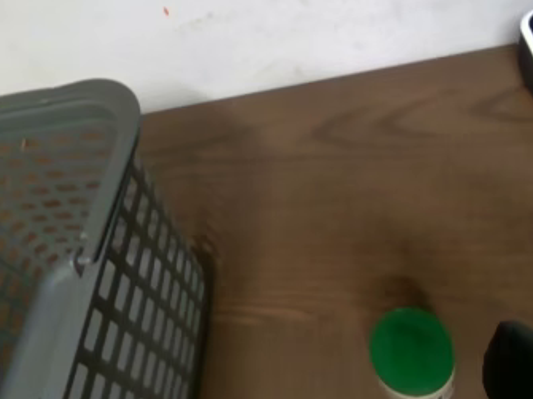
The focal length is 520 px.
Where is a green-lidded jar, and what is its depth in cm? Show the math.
Pixel: (411, 340)
Opposite edges: (371, 360), (454, 360)
Apparent size = 454 − 371 = 83 px
Physical size ≈ 6.4 cm
Distance from the camera = focal length × physical size / apparent size = 520 × 6.4 / 83 = 40.1 cm
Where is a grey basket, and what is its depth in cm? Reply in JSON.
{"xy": [0, 223], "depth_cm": 57.8}
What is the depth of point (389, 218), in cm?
57.6
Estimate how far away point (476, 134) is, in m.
0.600
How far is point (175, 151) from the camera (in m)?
0.751
